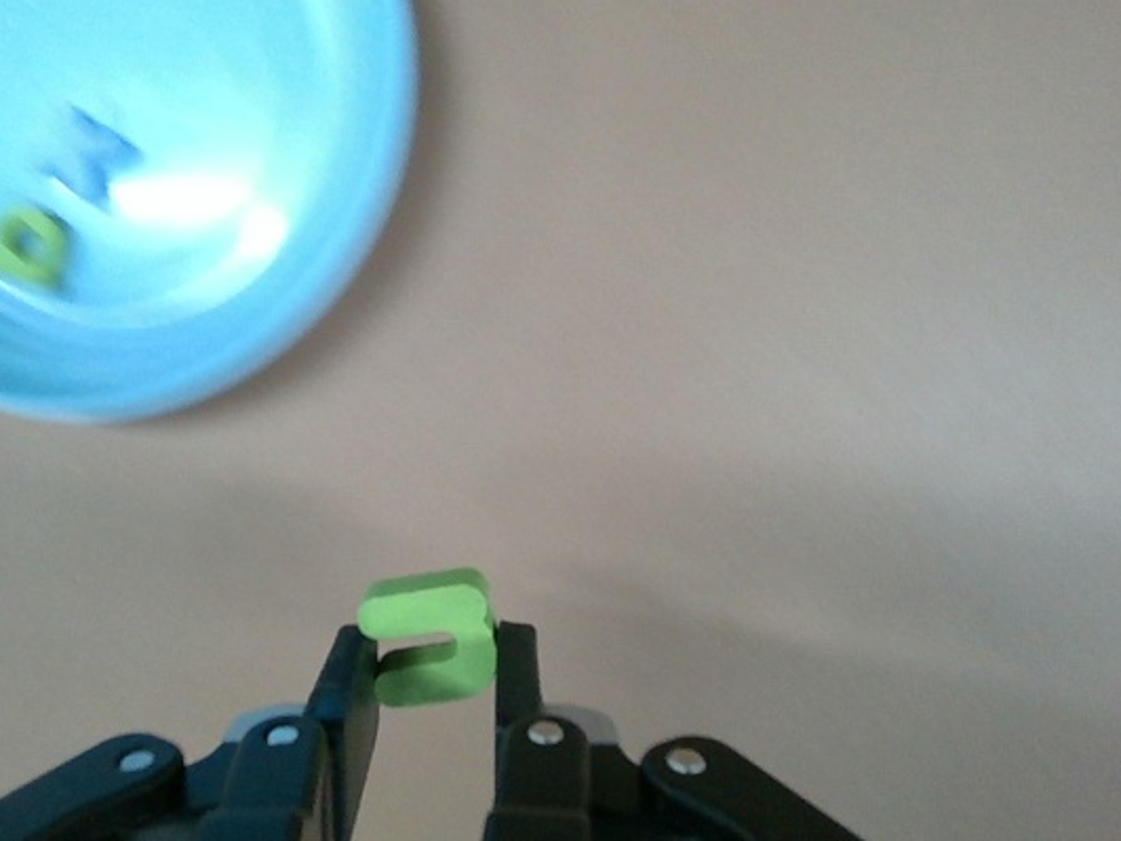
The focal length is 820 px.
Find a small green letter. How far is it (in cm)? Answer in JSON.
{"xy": [439, 601], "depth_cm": 15.3}
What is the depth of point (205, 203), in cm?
25.6
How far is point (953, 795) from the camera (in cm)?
24.9
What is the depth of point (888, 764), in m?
0.25
